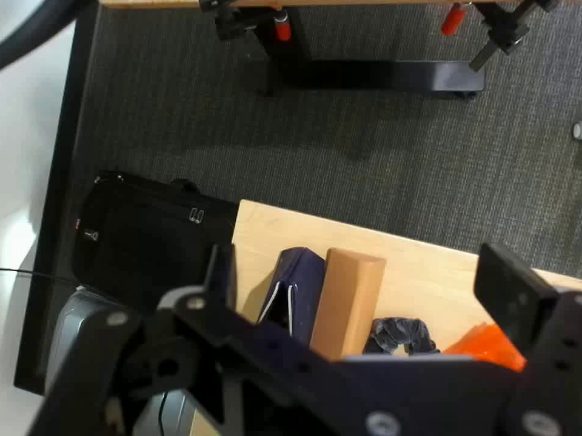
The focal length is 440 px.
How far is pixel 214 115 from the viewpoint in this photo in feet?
4.495

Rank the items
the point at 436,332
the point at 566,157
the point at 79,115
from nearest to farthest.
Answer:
the point at 436,332 → the point at 566,157 → the point at 79,115

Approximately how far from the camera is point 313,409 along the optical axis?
0.073m

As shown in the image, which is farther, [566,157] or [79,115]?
[79,115]

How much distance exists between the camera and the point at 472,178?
1298 mm

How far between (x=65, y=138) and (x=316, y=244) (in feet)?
3.730

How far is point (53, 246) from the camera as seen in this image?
1419mm

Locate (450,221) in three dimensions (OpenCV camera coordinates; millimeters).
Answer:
(462, 10, 1312)

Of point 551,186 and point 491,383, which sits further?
point 551,186

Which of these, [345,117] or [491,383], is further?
[345,117]

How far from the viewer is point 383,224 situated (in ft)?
4.370

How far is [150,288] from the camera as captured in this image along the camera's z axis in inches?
46.88

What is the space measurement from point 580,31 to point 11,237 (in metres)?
1.691

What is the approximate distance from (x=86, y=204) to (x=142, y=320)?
1254 millimetres

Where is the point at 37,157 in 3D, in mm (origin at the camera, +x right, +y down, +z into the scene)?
(-750, -180, 1291)

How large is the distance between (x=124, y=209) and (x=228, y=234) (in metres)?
0.300

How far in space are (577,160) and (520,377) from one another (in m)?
1.415

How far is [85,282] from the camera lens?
1.226 meters

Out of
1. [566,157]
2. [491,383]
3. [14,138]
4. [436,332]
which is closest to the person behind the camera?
[491,383]

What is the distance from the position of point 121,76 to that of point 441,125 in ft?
3.273

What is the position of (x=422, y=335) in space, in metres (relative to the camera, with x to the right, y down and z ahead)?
(0.159, 0.142, 0.544)

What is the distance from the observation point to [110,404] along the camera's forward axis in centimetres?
8.2

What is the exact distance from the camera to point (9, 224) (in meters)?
1.237
